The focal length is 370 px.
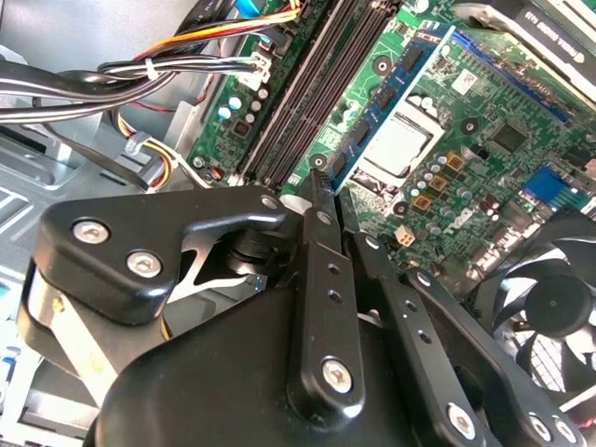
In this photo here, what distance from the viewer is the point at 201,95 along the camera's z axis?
0.811 ft

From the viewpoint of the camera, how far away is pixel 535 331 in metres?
0.210

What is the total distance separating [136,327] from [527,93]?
27.0 centimetres

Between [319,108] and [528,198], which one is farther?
[528,198]

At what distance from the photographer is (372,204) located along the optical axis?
28.1 cm

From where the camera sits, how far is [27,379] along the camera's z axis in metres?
0.157

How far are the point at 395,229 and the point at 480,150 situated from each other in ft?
0.276

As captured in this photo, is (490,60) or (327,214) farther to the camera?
(490,60)

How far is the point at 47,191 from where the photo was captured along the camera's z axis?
0.576ft

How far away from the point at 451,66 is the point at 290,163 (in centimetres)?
12.0

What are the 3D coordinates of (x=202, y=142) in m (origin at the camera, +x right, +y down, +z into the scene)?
(-0.066, -0.054, 0.257)

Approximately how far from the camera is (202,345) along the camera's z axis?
0.221 feet

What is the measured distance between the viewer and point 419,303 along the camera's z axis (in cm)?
10.0

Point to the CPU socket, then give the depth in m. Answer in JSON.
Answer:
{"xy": [397, 150], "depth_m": 0.253}

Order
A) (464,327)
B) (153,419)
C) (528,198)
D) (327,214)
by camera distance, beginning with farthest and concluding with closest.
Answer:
(528,198), (327,214), (464,327), (153,419)

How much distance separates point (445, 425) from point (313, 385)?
0.082 feet

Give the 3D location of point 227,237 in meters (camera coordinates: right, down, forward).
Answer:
(-0.021, 0.005, 0.112)

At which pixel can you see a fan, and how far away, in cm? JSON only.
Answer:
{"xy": [549, 306], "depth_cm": 20.6}

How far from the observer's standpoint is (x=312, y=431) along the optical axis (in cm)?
6.2
